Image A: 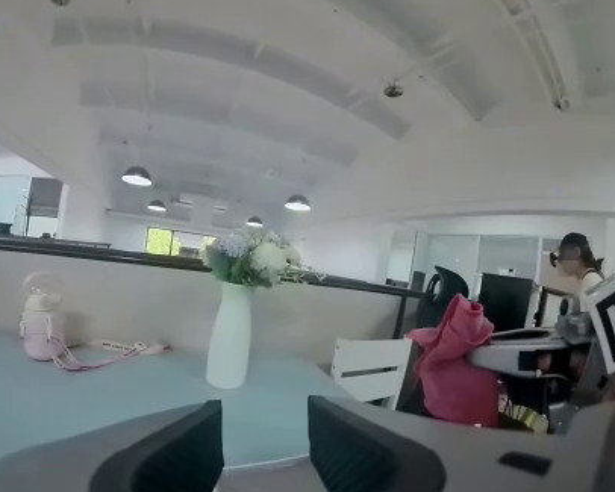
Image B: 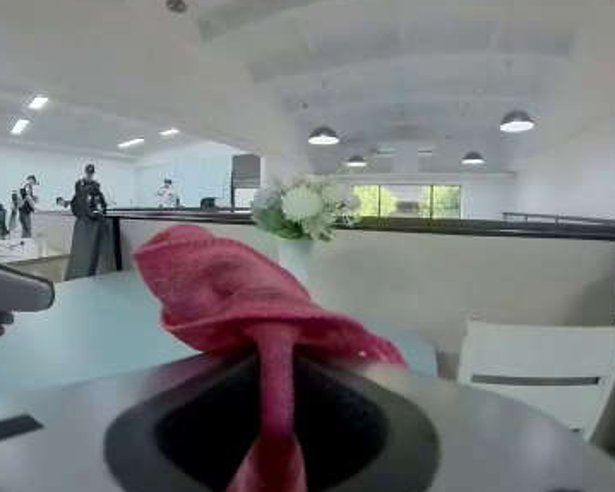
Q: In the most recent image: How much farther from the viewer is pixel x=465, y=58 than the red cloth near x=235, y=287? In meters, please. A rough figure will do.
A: 2.9
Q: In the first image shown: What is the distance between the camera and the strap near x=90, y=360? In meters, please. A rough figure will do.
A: 0.3
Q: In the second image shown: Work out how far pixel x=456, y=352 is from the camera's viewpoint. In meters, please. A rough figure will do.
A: 0.6
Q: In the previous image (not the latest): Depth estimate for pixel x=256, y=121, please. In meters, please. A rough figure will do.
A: 3.7
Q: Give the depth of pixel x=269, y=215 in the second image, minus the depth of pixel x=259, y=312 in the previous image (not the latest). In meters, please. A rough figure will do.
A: -0.2
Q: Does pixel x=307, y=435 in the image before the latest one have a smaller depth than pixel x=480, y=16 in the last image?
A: yep
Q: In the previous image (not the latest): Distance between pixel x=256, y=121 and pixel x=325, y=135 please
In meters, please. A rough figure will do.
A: 1.2
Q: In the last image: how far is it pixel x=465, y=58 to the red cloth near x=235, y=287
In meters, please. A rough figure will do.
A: 4.7
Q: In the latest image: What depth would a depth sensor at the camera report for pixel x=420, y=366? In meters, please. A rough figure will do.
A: 0.5
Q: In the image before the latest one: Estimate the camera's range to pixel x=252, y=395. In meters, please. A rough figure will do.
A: 0.4
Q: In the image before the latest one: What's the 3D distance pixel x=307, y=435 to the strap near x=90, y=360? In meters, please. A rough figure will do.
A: 0.5
